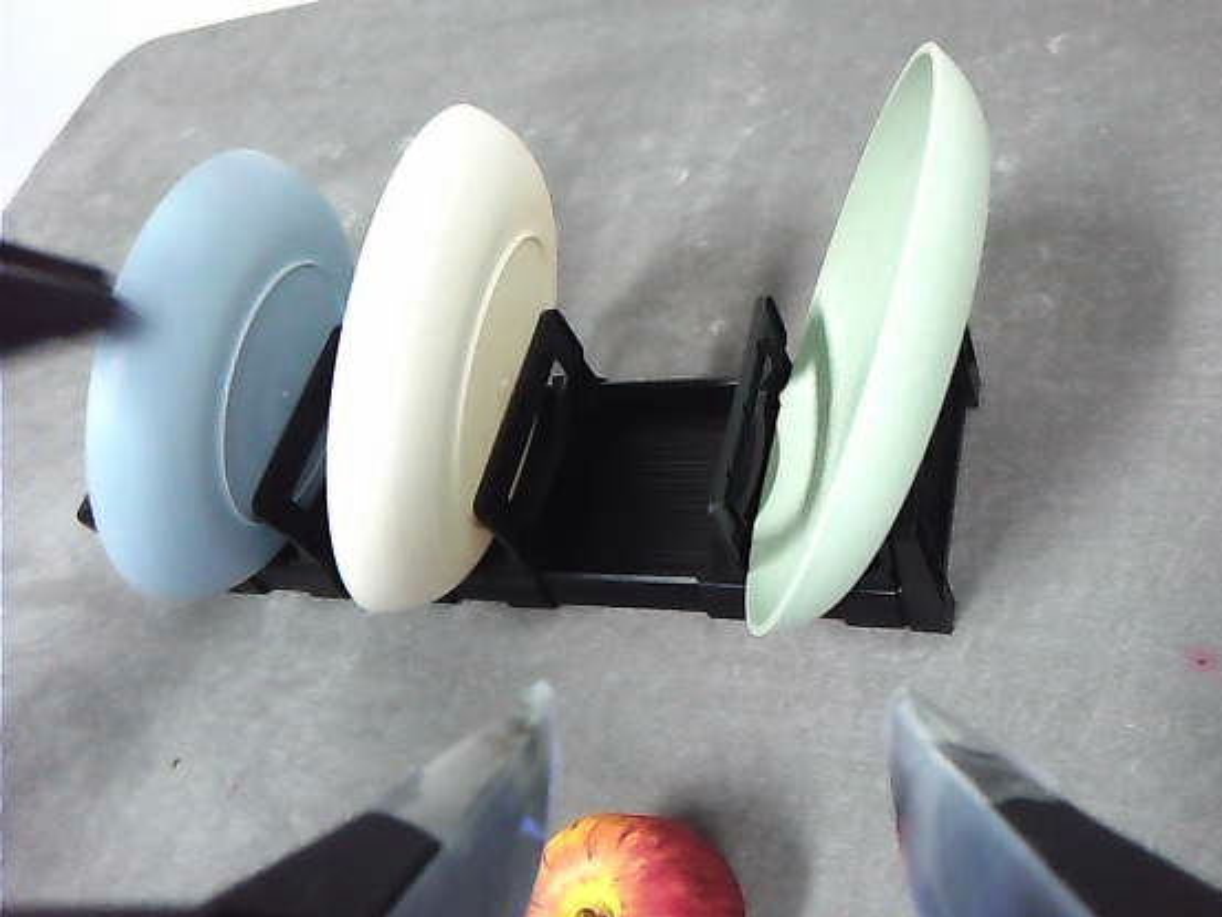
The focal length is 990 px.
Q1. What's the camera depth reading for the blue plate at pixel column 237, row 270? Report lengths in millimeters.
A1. 377

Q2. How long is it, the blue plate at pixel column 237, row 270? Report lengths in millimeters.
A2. 180

